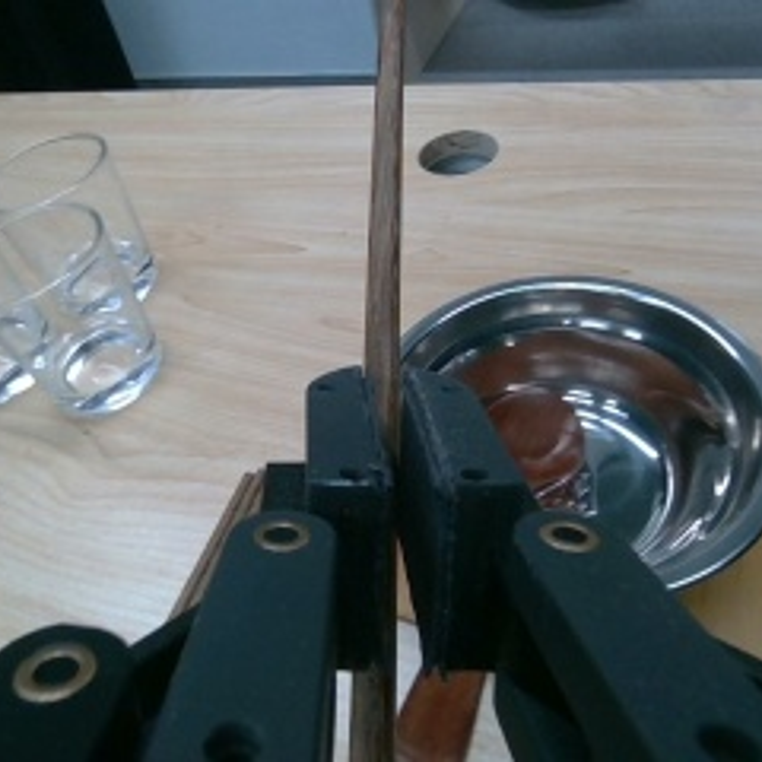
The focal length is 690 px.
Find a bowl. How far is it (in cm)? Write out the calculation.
Location: (598, 344)
Endpoints: (507, 283), (755, 537)
Size in the image = √((755 − 507)² + (537 − 283)²) = 355 px
True size ≈ 12.6 cm
Depth = focal length × true size ÷ size in the image = 690 × 12.6 ÷ 355 = 24.5 cm
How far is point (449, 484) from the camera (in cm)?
7.4
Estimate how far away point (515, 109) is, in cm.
45.0
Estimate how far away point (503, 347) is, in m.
0.281
